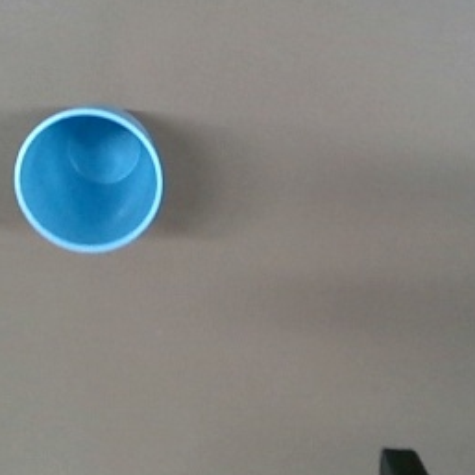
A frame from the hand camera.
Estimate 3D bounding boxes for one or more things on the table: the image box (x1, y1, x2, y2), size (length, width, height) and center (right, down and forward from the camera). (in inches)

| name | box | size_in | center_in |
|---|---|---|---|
| blue cup | [15, 107, 163, 253] | [3.1, 2.9, 2.9] | [-3.4, -1.5, 17.4] |

